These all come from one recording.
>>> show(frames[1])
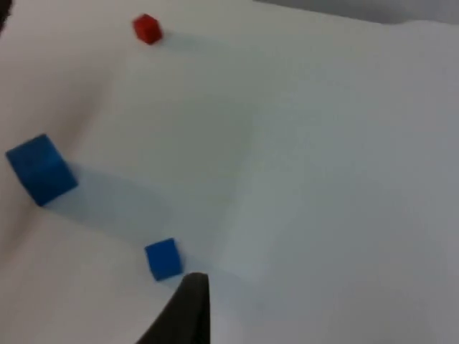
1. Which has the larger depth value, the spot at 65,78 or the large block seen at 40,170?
The spot at 65,78.
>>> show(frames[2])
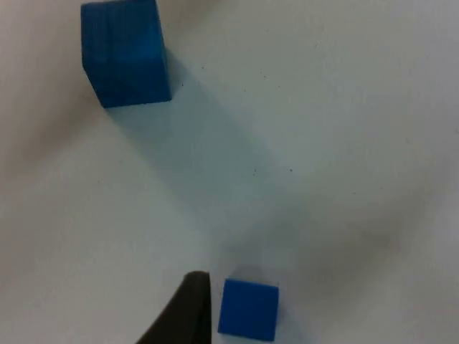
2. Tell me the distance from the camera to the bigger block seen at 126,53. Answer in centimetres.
28.0 centimeters.
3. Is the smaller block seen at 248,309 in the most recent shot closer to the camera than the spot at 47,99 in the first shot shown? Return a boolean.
True
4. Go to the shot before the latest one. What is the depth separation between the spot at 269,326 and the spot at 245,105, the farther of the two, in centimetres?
16.4 centimeters.
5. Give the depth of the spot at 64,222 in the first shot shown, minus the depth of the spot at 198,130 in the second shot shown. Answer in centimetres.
16.2 centimeters.
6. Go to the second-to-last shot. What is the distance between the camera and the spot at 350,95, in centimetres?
56.3 centimeters.
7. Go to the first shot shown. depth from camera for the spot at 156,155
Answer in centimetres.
51.9 centimeters.
